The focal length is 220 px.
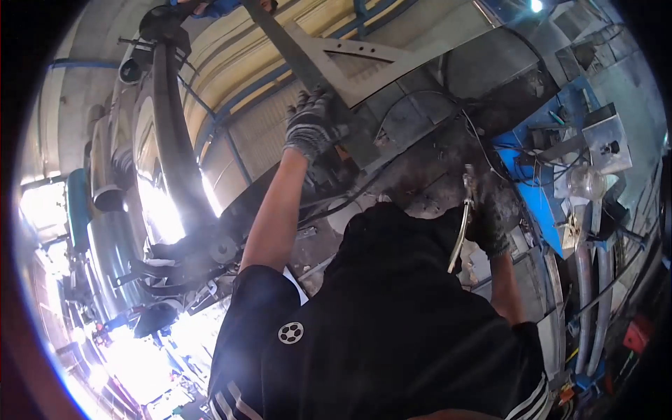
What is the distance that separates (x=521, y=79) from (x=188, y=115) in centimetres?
211.2

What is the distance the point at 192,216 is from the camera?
19.79 inches

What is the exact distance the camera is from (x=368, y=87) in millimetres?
449

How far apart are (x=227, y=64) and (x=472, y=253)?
294.9cm

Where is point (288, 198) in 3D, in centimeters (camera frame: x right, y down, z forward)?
(-10.6, -1.0, 36.8)

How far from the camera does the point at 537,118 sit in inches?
23.71

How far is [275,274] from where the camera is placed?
306 millimetres

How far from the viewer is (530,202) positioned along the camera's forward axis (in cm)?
86.6

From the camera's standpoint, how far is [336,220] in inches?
60.16

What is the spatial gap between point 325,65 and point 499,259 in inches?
24.62

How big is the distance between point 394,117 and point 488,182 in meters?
0.748

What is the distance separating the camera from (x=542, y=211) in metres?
0.770

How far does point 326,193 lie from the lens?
1.477 m

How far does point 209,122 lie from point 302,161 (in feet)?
3.661

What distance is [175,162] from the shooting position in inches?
22.56

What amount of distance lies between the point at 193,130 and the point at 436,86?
1.473 meters

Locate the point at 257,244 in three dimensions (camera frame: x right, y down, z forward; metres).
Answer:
(-0.155, 0.068, 0.336)

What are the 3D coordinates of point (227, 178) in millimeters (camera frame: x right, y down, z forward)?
(-797, -169, 1237)
